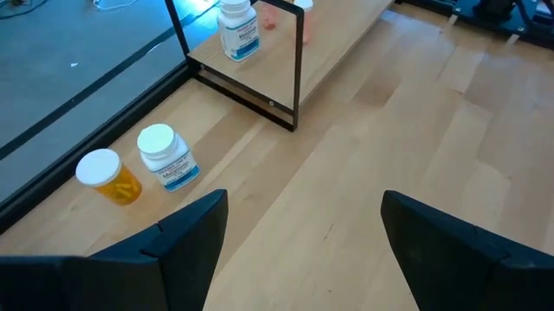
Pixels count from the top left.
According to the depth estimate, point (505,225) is 32.7 cm from the camera.
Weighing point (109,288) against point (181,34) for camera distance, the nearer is point (109,288).
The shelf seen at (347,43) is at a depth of 43.5 cm.
